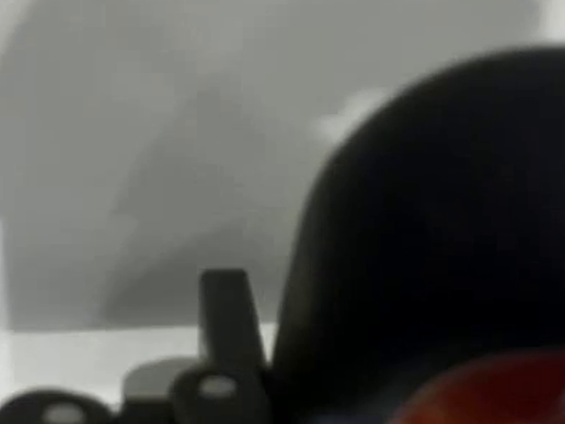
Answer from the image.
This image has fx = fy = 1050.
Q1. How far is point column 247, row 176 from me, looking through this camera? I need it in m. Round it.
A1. 0.28 metres

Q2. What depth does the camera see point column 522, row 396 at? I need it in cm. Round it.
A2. 10 centimetres

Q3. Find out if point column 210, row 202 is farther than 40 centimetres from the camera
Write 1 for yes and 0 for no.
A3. 0

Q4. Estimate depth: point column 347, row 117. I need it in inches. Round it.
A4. 10 inches

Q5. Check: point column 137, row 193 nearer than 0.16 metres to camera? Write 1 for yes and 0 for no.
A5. 0

